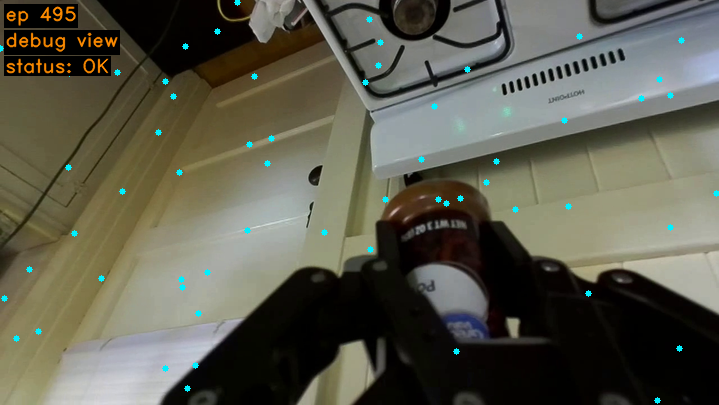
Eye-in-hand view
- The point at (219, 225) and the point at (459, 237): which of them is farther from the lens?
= point at (219, 225)
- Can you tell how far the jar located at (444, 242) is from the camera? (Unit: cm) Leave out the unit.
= 14.2
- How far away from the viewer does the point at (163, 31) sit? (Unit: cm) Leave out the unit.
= 180.2
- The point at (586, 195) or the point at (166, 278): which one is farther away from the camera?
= point at (166, 278)
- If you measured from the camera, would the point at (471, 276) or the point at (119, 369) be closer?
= point at (471, 276)
